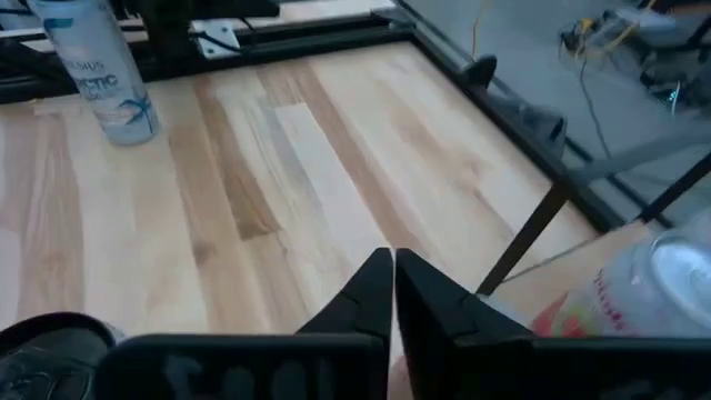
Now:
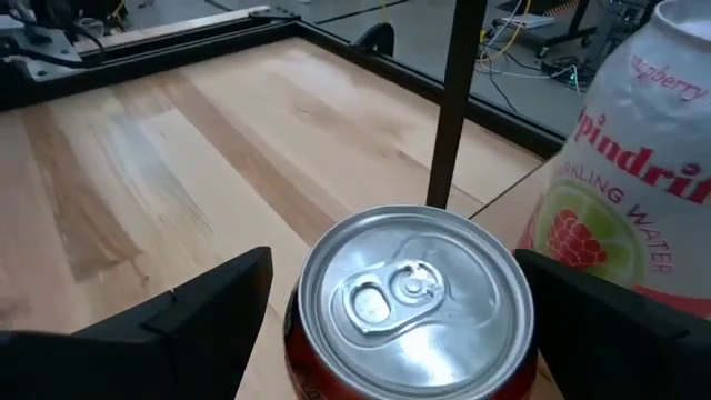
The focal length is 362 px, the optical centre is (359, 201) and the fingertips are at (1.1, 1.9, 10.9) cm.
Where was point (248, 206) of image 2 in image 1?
[355, 209]
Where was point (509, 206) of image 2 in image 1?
[555, 273]
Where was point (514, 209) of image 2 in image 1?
[557, 280]
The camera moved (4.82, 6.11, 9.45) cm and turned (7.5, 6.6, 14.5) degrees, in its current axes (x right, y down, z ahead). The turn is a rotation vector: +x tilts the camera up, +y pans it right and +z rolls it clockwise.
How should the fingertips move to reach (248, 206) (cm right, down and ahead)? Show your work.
Match in image 1: (355, 209)
Lens distortion: small
Corrected for the turn = (355, 209) rotated by (-7.5, -6.6, -14.5) degrees = (321, 263)
Shift in x = 321 - 248 = 73 px
Pixels from centre = 321 - 359 = -38 px
Depth = (focal length * move right - pixels from centre * move ahead) / shift = (362 * 4.82 - (-38) * 9.45) / 73 = (1744.84 - (-359.1)) / 73 = 2103.94 / 73 = 28.8 cm
Right of the camera = (x - centre x) * depth / focal length = (248 - 359) * 28.8 / 362 = -8.8 cm
Down from the camera = (y - centre y) * depth / focal length = (206 - 201) * 28.8 / 362 = 0.4 cm
Offset = (right, down, depth) - fingertips = (-8.8, 0.4, 28.8) - (1.1, 1.9, 10.9) = (-9.9, -1.5, 17.9) cm
Would the fingertips close on that exact spot? no
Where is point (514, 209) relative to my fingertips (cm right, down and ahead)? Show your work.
Match in image 1: (557, 280)
Lens distortion: small
Corrected for the turn = (557, 280) rotated by (-7.5, -6.6, -14.5) degrees = (529, 278)
Shift in y = 278 - 209 = 69 px
Pixels from centre = 278 - 201 = 77 px
Depth = (focal length * move down - pixels from centre * move ahead) / shift = (362 * 6.11 - 77 * 9.45) / 69 = (2211.82 - 727.65) / 69 = 1484.17 / 69 = 21.5 cm
Right of the camera = (x - centre x) * depth / focal length = (514 - 359) * 21.5 / 362 = 9.2 cm
Down from the camera = (y - centre y) * depth / focal length = (209 - 201) * 21.5 / 362 = 0.5 cm
Offset = (right, down, depth) - fingertips = (9.2, 0.5, 21.5) - (1.1, 1.9, 10.9) = (8.1, -1.4, 10.6) cm
Would the fingertips close on that exact spot? no
